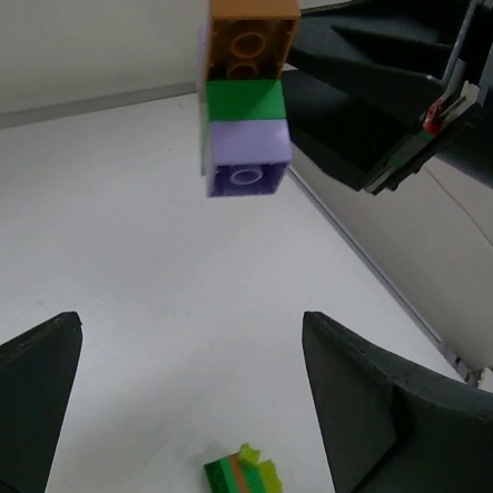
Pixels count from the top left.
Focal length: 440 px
> In the real world, how wide is the purple brick at <248, 155>? (Unit: millimeters) Answer in JSON.
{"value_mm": 33}
> Actual length of the green brick at <245, 99>, please. (Unit: millimeters) Answer in JSON.
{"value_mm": 31}
> How far are the orange brick at <253, 32> and the green brick at <245, 99> from each other? (Unit: millimeters) Answer in JSON.
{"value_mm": 25}
> Estimate depth: the purple brick at <248, 155>. (Unit: millimeters) Answer in JSON.
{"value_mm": 173}
